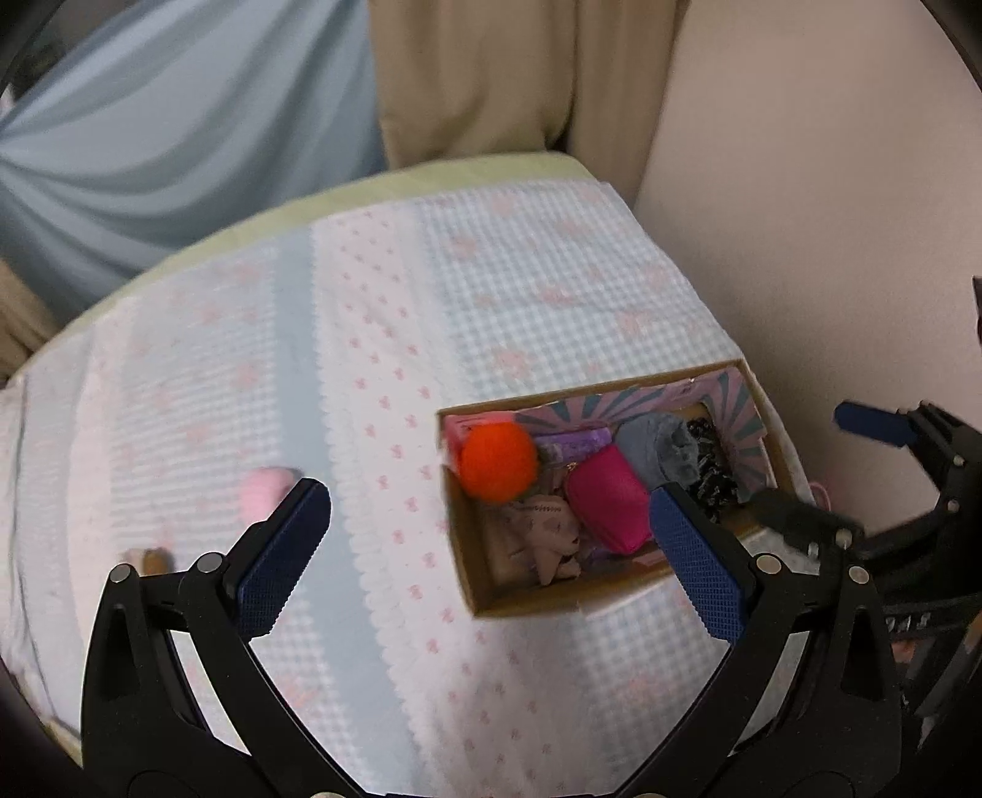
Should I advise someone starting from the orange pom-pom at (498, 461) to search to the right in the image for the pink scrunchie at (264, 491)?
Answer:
no
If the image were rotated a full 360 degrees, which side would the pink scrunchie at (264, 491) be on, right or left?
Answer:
left
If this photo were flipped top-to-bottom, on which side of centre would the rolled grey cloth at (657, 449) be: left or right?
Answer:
right
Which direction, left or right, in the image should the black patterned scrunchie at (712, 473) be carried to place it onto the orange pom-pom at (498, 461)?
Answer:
left
